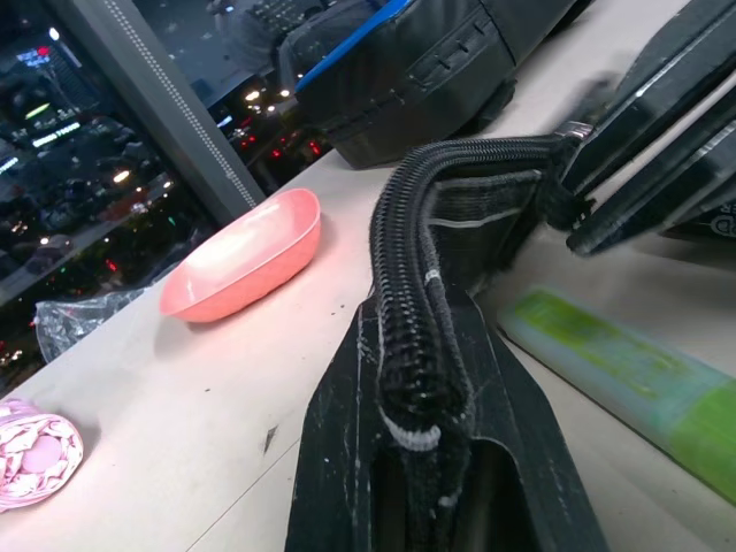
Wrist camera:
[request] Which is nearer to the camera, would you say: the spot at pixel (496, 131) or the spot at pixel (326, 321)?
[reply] the spot at pixel (326, 321)
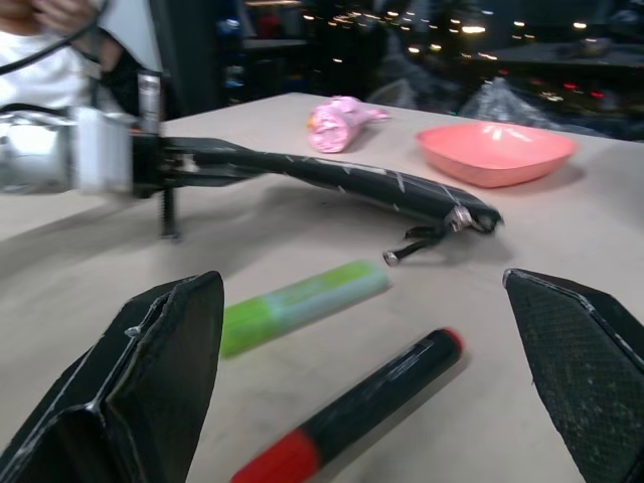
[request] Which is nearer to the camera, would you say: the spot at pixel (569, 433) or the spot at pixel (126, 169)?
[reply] the spot at pixel (569, 433)
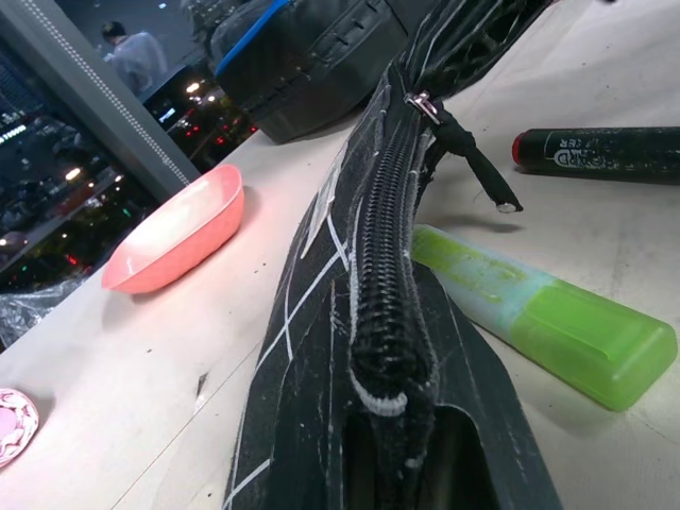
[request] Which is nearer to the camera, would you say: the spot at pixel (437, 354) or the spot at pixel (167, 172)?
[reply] the spot at pixel (437, 354)
